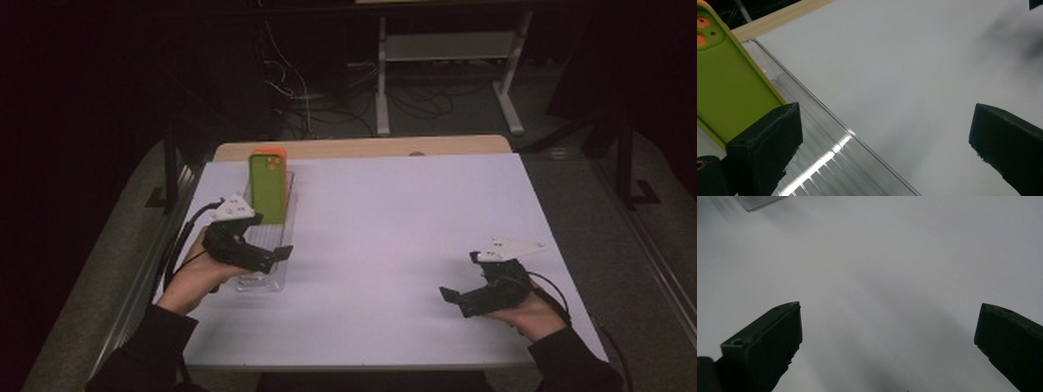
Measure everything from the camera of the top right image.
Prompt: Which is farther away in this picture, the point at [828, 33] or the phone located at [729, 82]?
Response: That would be the point at [828, 33].

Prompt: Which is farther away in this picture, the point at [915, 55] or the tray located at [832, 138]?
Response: That would be the point at [915, 55].

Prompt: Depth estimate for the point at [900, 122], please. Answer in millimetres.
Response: 230 millimetres, roughly.

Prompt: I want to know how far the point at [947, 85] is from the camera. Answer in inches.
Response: It's 10.5 inches away.

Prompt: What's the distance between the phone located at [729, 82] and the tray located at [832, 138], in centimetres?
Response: ~12.4 centimetres

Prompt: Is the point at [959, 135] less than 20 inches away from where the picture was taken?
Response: yes

